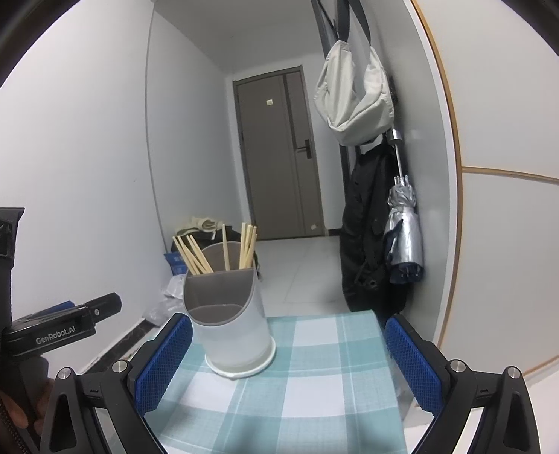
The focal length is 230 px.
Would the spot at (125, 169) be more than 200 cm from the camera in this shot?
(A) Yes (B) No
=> (B)
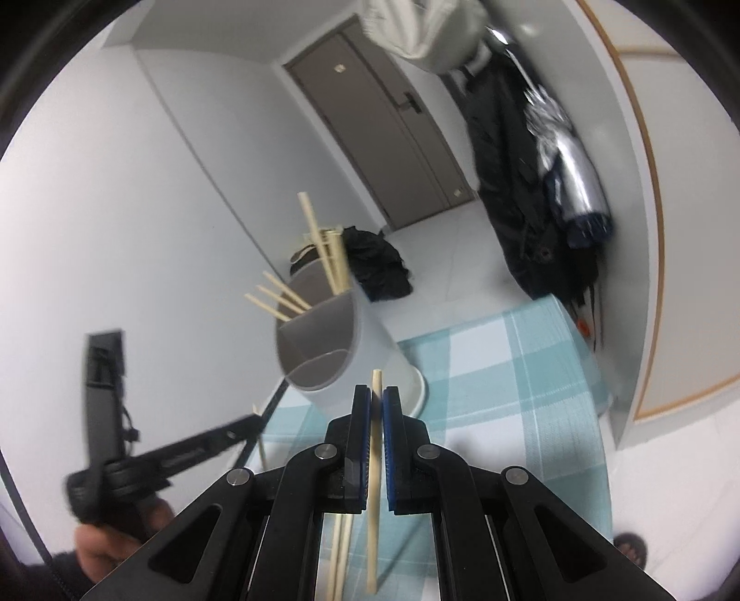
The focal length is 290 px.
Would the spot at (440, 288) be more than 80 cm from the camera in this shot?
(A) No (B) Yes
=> (B)
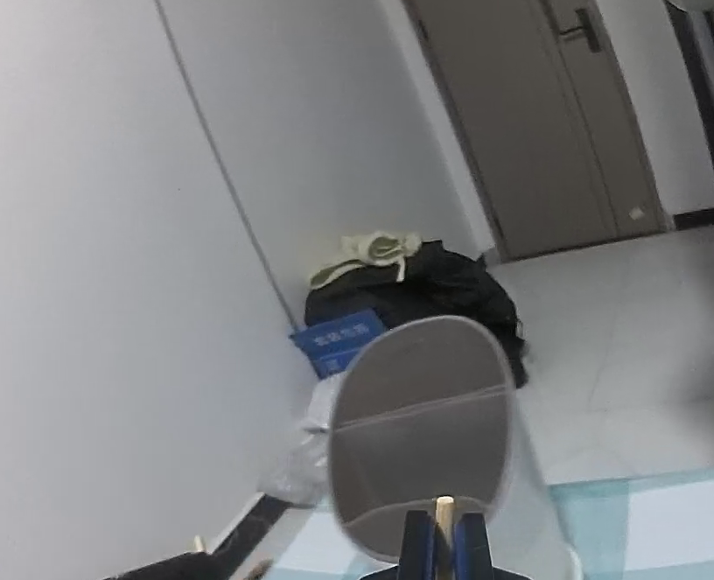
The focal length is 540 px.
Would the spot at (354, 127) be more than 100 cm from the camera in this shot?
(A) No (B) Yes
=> (B)
